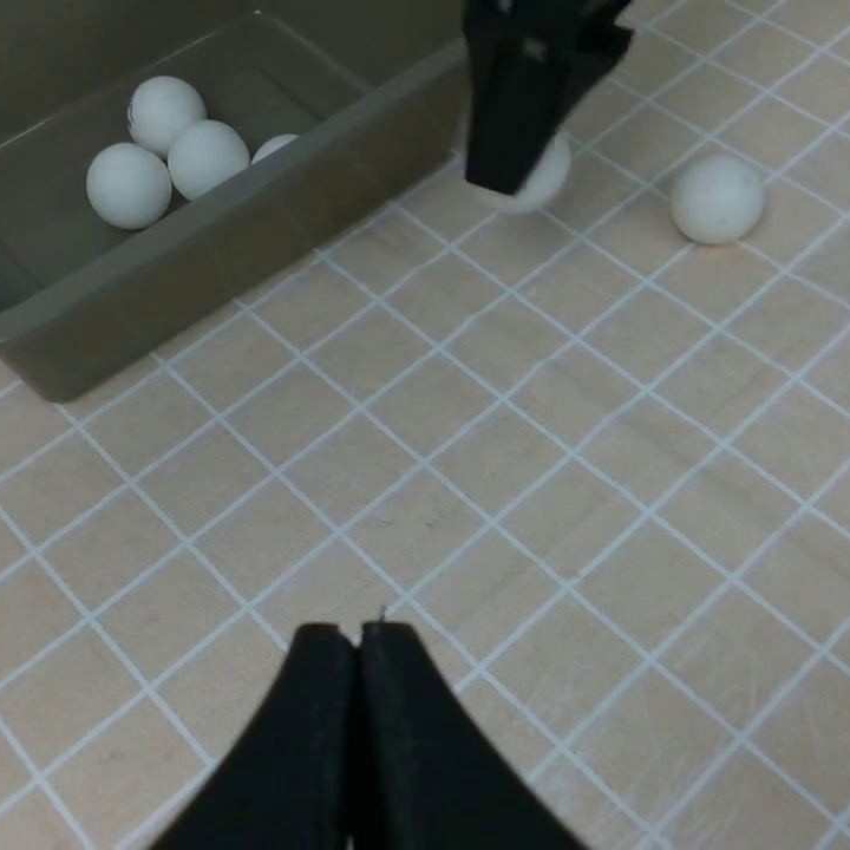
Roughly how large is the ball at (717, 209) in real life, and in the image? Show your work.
True span ~ 4.1 cm
Opposite edges: (717, 152), (717, 243)
Span in pixels = 243 - 152 = 91 px
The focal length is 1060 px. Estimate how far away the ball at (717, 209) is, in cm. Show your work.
Depth = focal length * true span / span in pixels = 1060 * 4.1 / 91 = 47.8 cm
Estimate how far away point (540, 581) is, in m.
0.411
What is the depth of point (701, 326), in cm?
47.5
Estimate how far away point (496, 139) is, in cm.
37.0
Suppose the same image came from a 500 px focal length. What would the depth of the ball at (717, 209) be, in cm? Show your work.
Depth = focal length * true span / span in pixels = 500 * 4.1 / 91 = 22.5 cm
